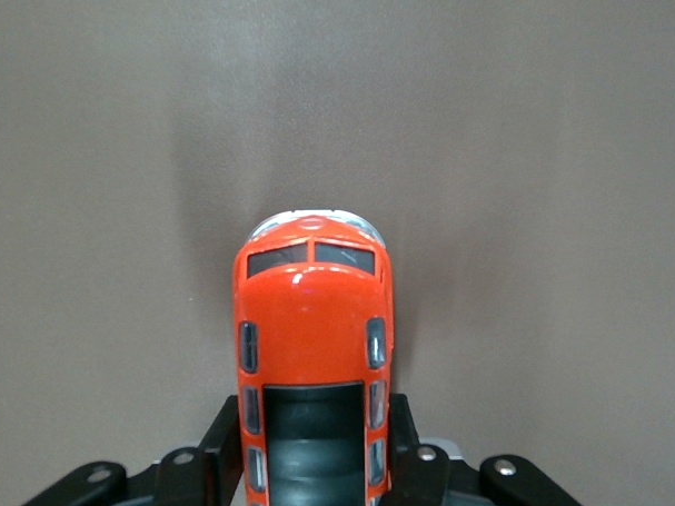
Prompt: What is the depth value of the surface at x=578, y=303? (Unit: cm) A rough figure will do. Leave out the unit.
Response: 17

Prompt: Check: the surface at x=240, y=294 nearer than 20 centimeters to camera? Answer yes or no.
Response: Yes.

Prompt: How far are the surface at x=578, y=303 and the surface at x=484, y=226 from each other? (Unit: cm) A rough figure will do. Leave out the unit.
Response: 5

